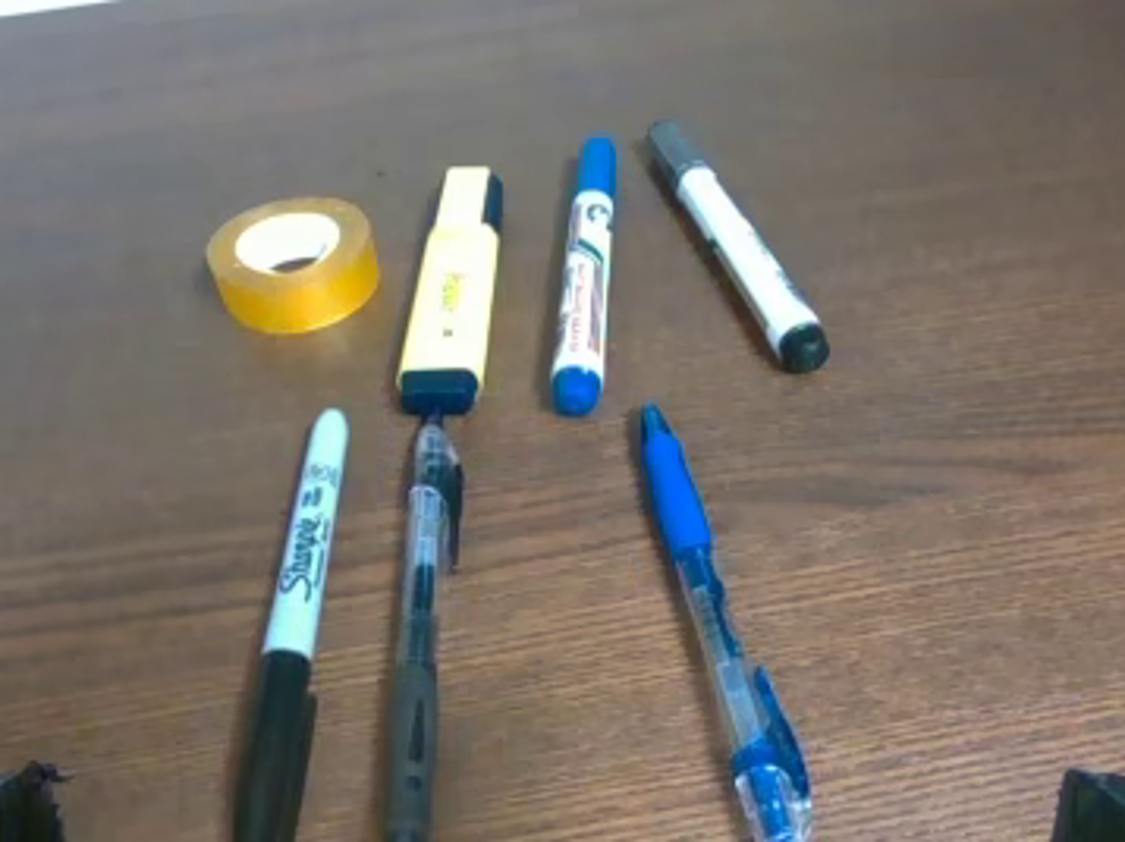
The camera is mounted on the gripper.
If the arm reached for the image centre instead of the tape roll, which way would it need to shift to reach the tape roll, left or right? left
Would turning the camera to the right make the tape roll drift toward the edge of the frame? yes
